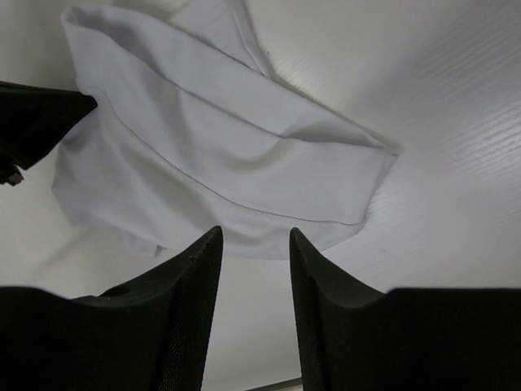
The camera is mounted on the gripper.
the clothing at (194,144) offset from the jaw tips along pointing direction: 14.2 centimetres
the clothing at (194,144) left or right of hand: left
